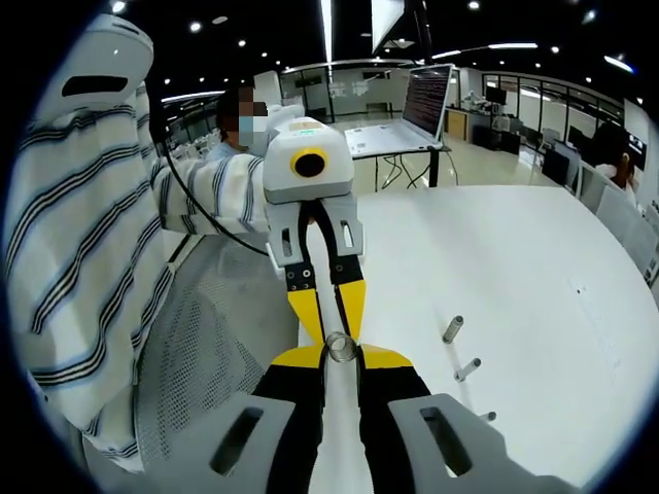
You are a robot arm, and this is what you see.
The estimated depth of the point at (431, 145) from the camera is 49.9 cm.
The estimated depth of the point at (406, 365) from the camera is 8.2 cm.
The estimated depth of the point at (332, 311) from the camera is 34.0 cm.
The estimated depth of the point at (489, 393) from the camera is 19.1 cm.
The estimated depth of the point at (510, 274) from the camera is 33.1 cm.
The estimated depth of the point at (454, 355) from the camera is 24.9 cm.
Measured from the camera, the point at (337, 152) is 14.9 cm away.
